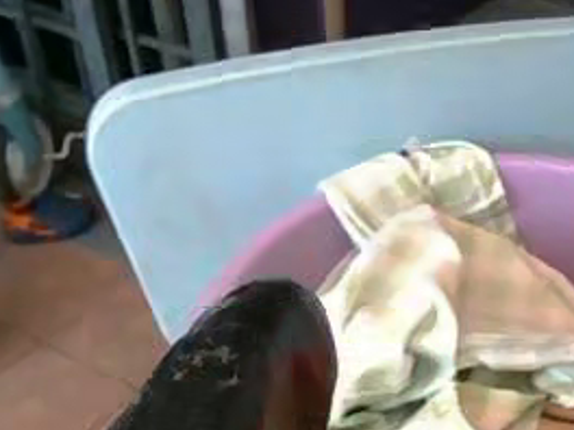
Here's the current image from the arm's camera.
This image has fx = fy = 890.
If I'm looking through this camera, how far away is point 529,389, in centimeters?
41.4 cm
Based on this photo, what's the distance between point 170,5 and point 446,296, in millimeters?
1050 mm
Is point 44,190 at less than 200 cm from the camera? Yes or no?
yes
